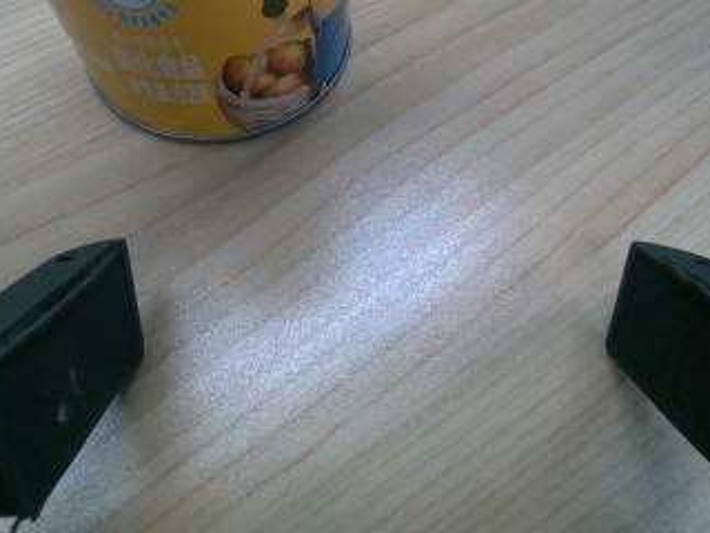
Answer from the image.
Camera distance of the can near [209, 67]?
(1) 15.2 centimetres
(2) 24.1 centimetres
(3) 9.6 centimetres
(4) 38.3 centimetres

3

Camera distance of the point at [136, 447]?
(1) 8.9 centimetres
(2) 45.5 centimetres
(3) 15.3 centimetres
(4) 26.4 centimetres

1

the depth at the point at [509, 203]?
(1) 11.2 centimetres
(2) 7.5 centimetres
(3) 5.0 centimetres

1

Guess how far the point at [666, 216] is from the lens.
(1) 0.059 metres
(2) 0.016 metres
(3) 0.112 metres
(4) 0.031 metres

3

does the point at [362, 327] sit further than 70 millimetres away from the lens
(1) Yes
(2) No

1

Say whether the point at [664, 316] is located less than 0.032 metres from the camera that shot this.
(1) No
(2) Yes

1

